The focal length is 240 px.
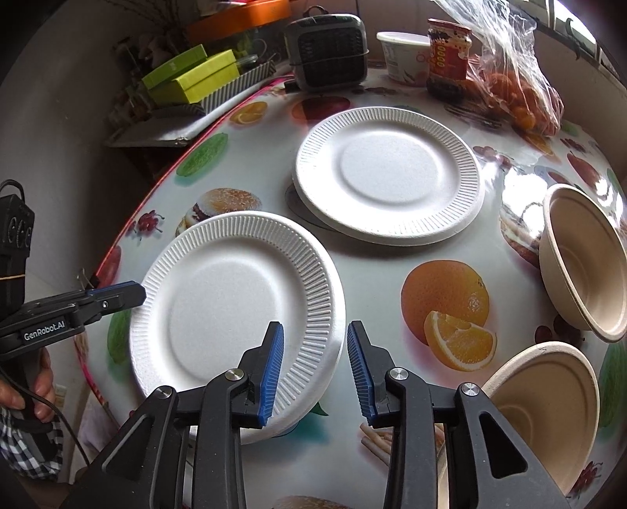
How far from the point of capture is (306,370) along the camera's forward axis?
125 mm

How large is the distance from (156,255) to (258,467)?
21.9 cm

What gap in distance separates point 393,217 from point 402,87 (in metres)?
0.294

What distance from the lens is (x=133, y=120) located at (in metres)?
0.584

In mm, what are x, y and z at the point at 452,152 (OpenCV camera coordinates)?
(136, -111, 187)

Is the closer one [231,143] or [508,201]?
[508,201]

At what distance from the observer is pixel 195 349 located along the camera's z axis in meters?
0.152

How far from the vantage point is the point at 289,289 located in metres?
0.160

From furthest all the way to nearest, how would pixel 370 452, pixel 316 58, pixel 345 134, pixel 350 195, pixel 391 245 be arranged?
pixel 316 58, pixel 345 134, pixel 350 195, pixel 391 245, pixel 370 452

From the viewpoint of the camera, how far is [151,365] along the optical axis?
14.4cm

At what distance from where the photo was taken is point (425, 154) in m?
0.198

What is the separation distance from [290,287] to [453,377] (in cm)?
12.2

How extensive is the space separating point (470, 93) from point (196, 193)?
42.7cm

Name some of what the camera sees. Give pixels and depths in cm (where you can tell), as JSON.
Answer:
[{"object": "jar", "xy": [447, 58]}, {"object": "white ribbed paper plate", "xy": [234, 297], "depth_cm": 16.7}, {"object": "white tub", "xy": [403, 54]}, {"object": "small dark heater", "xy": [329, 47]}]

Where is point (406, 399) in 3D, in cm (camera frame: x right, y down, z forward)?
(2.9, 4.1, 6.1)

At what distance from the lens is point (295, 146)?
0.247 metres

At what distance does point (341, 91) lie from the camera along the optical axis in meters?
0.306
